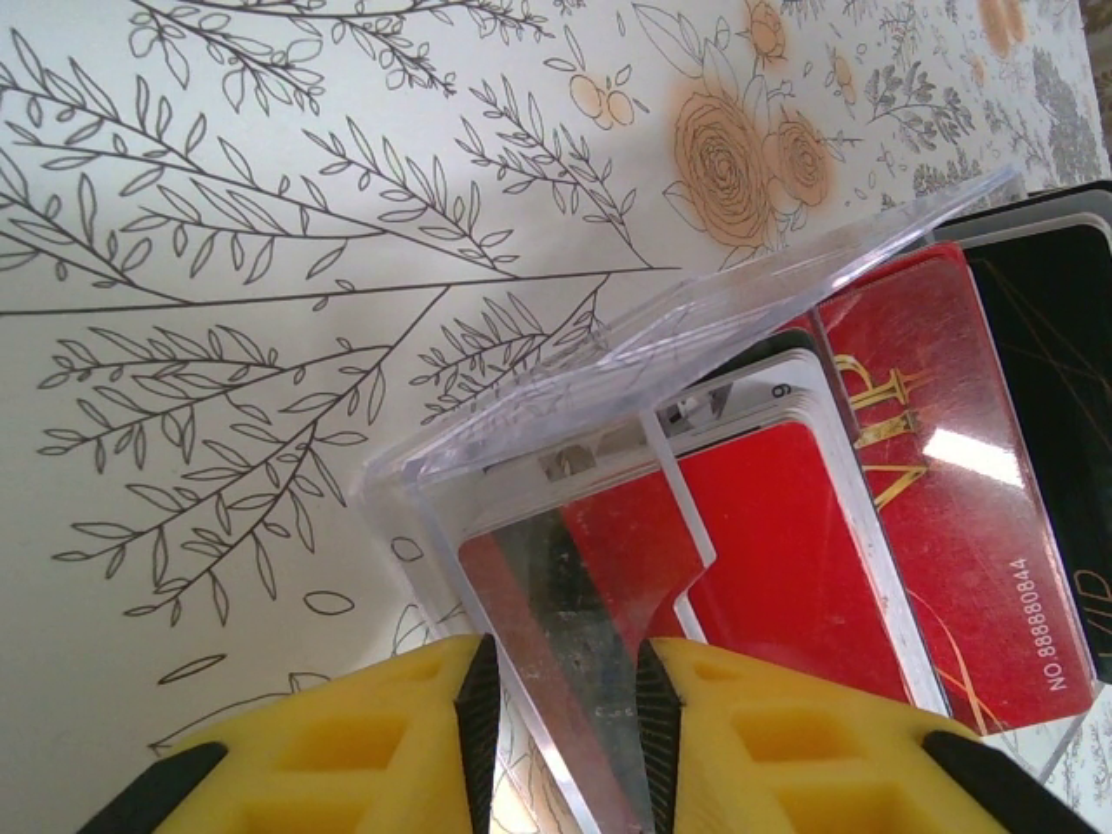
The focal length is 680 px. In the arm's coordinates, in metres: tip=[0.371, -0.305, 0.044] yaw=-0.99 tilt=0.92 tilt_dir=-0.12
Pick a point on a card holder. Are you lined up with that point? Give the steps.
Card holder: pixel (574, 435)
Where the gripper would land if it went straight down: (561, 663)
Offset right in the picture ~ -0.003 m
Offset up in the picture ~ 0.032 m
Picture right, in the arm's axes = (cos(yaw), sin(yaw)) = (cos(-0.99), sin(-0.99)) = (0.549, -0.836)
Picture up, in the arm's axes = (-sin(yaw), cos(yaw)) = (0.836, 0.549)
Move = offset right * picture right + offset up * picture up = -0.003 * (0.549, -0.836) + 0.032 * (0.836, 0.549) = (0.025, 0.020) m
New position = tip + move = (0.371, -0.305) + (0.025, 0.020) = (0.396, -0.285) m
Length of the move = sqrt(0.025**2 + 0.020**2) = 0.032 m
Lined up (within 0.02 m)? 0.032 >= 0.02, so no
